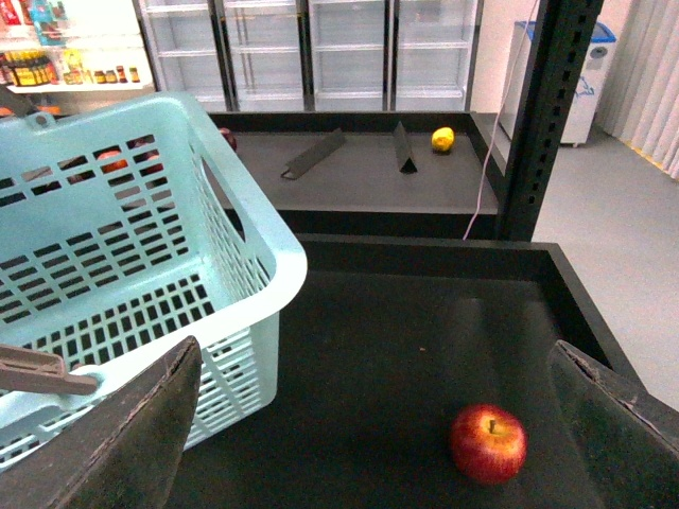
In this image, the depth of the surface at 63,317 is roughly 44.8 cm.
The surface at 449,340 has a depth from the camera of 66.5 cm.
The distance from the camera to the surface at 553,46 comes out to 60.7 cm.
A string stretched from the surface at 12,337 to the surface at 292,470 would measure 33.2 cm.
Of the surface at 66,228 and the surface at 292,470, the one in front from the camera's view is the surface at 66,228.
